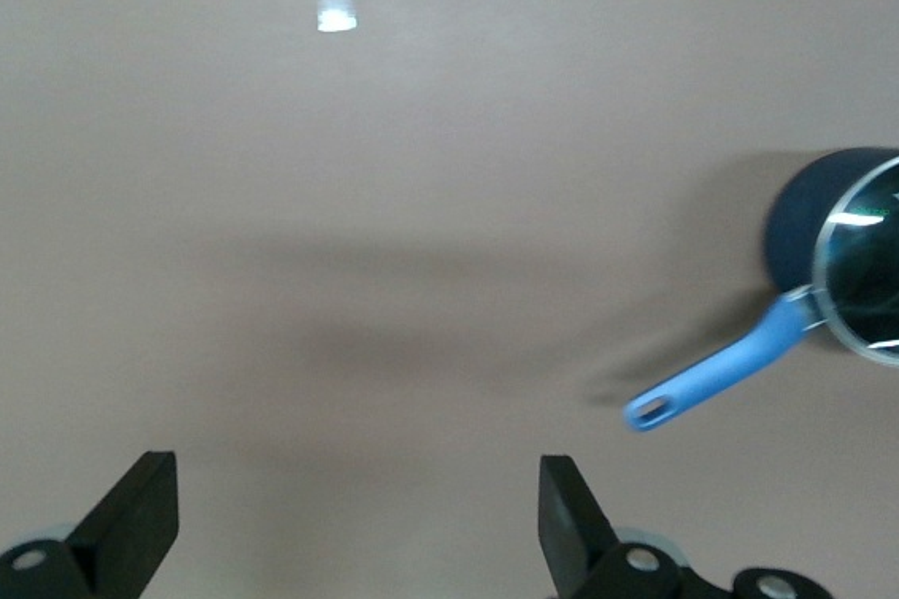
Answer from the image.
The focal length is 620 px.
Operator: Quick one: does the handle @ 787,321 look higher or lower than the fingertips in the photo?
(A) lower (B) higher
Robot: B
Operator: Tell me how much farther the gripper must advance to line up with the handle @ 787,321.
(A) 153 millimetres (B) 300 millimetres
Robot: B
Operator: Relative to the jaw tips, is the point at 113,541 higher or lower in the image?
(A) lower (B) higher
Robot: A
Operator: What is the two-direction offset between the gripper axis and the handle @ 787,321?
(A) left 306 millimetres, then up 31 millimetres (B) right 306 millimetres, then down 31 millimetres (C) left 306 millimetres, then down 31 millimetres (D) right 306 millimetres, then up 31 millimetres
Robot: B
